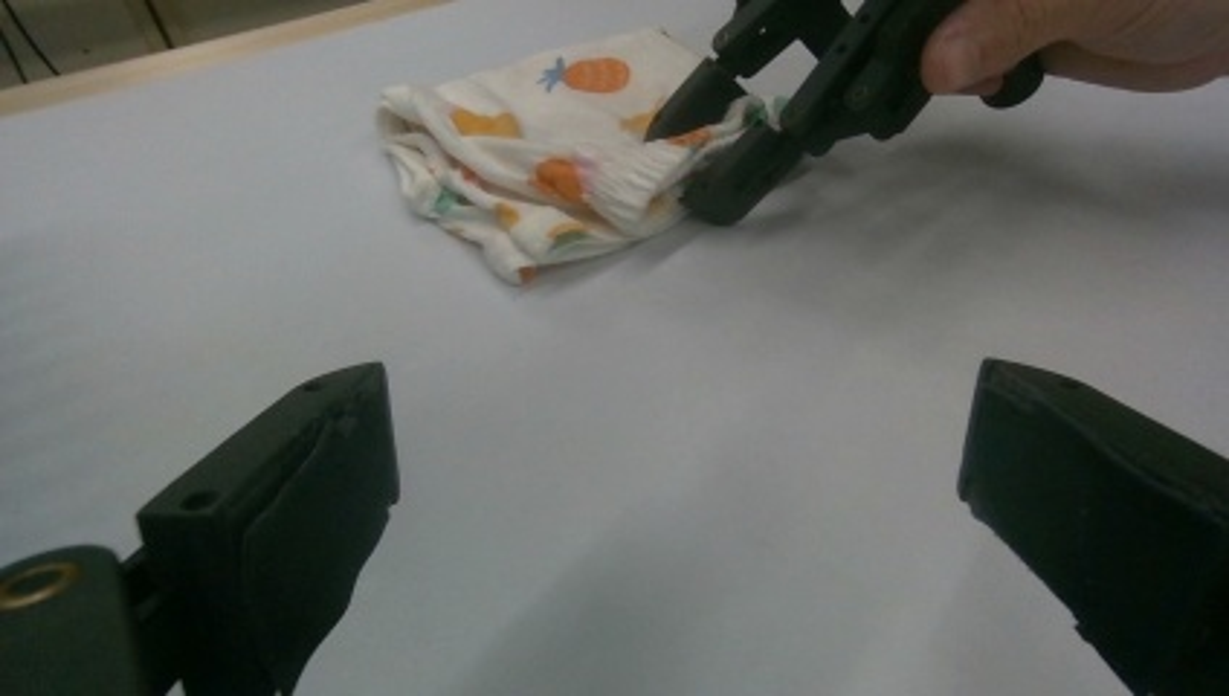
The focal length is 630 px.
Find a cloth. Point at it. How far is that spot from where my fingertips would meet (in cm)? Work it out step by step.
Where the fingertips would meet: at (669, 390), depth ≈ 11.4 cm
Cloth: at (531, 169), depth ≈ 21.6 cm
Ahead = object depth - fingertip depth = 21.6 - 11.4 = 10.2 cm
Right of the fingertips ≈ -3.8 cm
Down from the fingertips ≈ -6.9 cm
Total distance = √(ahead² + right² + down²) = √(10.2² + (-3.8)² + (-6.9)²) = 12.9 cm
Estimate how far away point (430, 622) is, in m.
0.135
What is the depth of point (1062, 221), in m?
0.240
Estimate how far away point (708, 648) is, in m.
0.132
